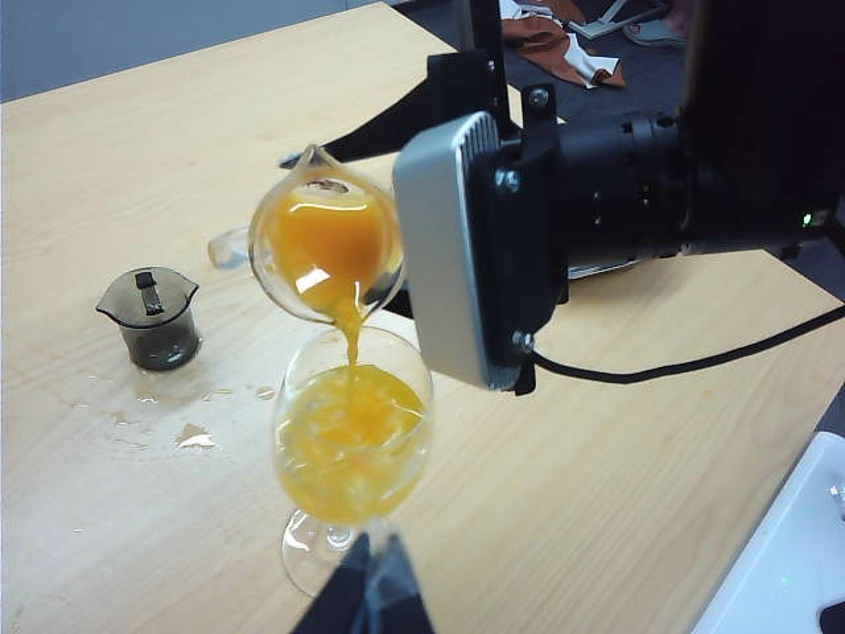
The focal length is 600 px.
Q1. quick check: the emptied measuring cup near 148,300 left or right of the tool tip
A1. left

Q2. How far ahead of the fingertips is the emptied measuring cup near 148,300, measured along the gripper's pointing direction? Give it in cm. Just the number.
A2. 35.0

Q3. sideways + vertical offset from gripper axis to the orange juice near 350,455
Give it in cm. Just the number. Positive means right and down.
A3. -2.9, 10.2

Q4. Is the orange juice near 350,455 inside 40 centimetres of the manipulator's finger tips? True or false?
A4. True

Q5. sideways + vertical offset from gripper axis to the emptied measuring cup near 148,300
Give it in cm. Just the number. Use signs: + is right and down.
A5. -21.6, 13.5

